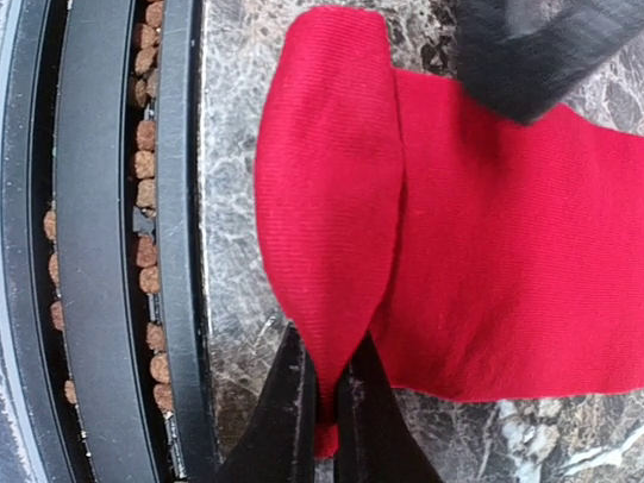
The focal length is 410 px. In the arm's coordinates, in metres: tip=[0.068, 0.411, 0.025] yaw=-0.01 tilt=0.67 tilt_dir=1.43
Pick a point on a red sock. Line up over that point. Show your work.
Red sock: at (514, 262)
Going straight down, the gripper lands at: (320, 325)
Gap right in the picture: about 0.049 m
Gap up in the picture: about 0.014 m
Picture right, in the arm's axes = (cos(yaw), sin(yaw)) = (cos(-0.01), sin(-0.01)) = (1.000, -0.010)
Picture up, in the arm's axes = (-sin(yaw), cos(yaw)) = (0.010, 1.000)
Move = gap right * picture right + gap up * picture up = 0.049 * (1.000, -0.010) + 0.014 * (0.010, 1.000) = (0.049, 0.014) m
Goal = tip + move = (0.068, 0.411) + (0.049, 0.014) = (0.117, 0.425) m
Distance to move = sqrt(0.049^2 + 0.014^2) = 0.051 m
Lined up already (within 0.02 m)? 0.051 >= 0.02, so no
